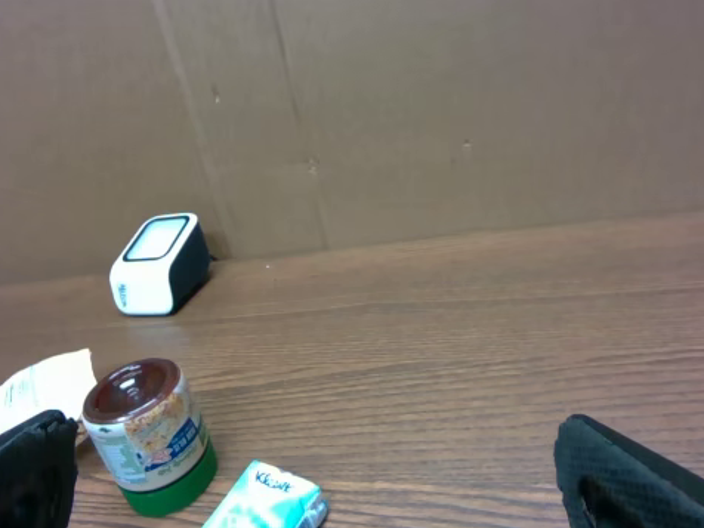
- Depth ordering question: the spot at (568, 451) in front of the spot at (252, 85) relative to the camera?
[A] Yes
[B] No
- A
- Tell me how far into the scene the spot at (167, 462) sits, measured from the camera.
[A] 30 cm
[B] 64 cm
- A
- Using depth, how far is the spot at (167, 462) from the spot at (623, 317)?
[A] 37 cm
[B] 23 cm
- A
- How far away does the spot at (28, 247) sit from the point where this was shot?
[A] 31 cm
[B] 77 cm
[C] 121 cm
[D] 49 cm
- B
- Compute the depth of the spot at (451, 203) in camera coordinates.
[A] 61 cm
[B] 88 cm
- A
- Of the spot at (623, 317) and the spot at (354, 130), which one is farther from the camera?
[A] the spot at (354, 130)
[B] the spot at (623, 317)
- A
